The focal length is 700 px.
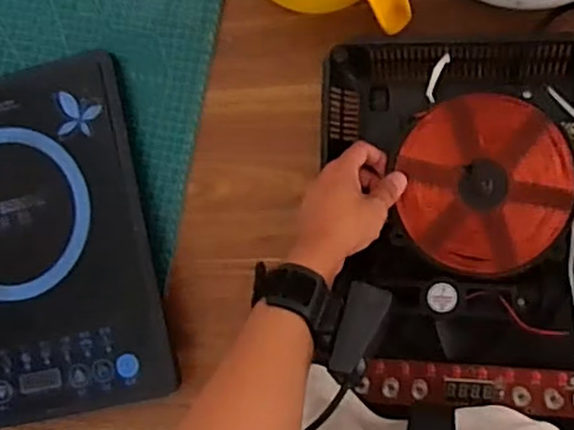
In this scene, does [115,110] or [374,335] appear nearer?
[374,335]

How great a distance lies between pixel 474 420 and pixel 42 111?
0.500m

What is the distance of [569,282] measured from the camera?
1.921 ft

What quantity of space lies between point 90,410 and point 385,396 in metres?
0.304

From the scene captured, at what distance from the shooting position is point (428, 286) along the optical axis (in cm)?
60.7

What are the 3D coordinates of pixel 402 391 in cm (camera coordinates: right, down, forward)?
(10.1, 15.3, 59.9)

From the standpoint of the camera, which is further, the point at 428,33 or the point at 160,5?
the point at 160,5

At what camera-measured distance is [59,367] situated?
693 millimetres

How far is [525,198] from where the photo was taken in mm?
585

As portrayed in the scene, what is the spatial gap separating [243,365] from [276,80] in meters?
0.335

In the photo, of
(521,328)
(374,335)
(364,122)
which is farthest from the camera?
(364,122)

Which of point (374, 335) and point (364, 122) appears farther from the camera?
point (364, 122)

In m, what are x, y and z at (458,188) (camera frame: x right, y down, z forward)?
(0.148, -0.023, 0.596)

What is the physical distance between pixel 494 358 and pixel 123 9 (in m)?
0.495

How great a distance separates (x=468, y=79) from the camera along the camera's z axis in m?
0.632

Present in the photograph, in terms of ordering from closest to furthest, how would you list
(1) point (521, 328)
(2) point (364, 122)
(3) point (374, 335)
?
(3) point (374, 335) → (1) point (521, 328) → (2) point (364, 122)

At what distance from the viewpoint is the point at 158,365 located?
2.223ft

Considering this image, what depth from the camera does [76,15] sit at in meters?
0.723

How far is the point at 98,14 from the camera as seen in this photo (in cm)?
71.8

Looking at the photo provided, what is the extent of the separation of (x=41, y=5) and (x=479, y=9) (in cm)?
44.0

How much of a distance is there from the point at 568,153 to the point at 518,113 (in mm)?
54

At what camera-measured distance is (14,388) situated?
0.708 m

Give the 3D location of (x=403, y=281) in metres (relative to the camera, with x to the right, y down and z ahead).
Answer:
(0.103, 0.058, 0.608)
